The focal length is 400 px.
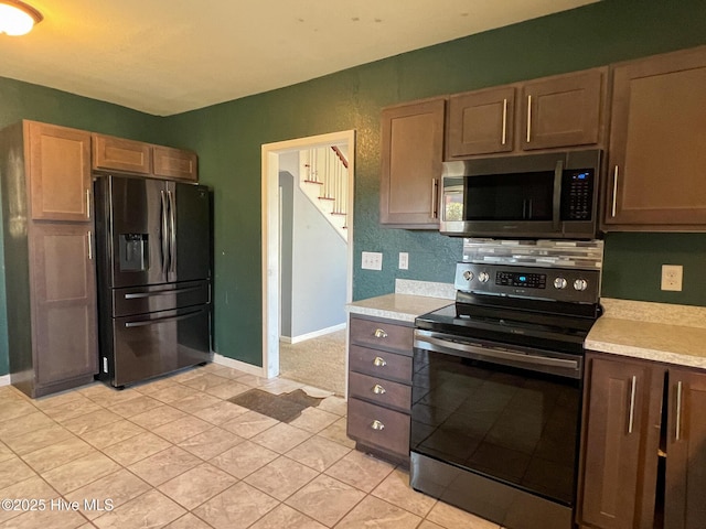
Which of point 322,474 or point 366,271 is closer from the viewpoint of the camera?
point 322,474

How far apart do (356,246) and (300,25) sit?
1.48 meters

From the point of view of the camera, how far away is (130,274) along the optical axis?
3.31m

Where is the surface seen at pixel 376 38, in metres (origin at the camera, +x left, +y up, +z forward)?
(-0.15, 1.42, 2.50)

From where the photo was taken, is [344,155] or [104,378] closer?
[104,378]

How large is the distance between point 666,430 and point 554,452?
1.37 ft

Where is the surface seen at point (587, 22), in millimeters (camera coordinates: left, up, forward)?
(-1240, 1281, 2113)

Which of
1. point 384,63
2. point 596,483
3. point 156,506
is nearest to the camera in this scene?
point 596,483

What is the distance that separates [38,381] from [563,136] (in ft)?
12.9

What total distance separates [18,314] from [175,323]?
1169 millimetres

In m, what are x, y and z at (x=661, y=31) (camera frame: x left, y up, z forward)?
(-1.50, 1.13, 1.94)

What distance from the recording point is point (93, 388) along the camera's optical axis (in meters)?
3.35

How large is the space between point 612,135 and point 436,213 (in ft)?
2.98

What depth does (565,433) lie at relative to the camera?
5.45ft

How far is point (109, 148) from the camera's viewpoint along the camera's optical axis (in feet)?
11.1

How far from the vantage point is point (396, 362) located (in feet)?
7.23

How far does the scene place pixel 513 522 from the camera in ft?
5.94

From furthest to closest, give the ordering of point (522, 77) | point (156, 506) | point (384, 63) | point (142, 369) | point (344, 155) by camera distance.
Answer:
point (344, 155)
point (142, 369)
point (384, 63)
point (522, 77)
point (156, 506)

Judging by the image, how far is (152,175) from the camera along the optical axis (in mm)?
3723

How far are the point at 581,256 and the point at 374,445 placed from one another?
1542mm

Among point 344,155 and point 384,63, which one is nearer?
point 384,63

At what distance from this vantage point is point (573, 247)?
6.73 ft

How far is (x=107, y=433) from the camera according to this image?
2621 mm
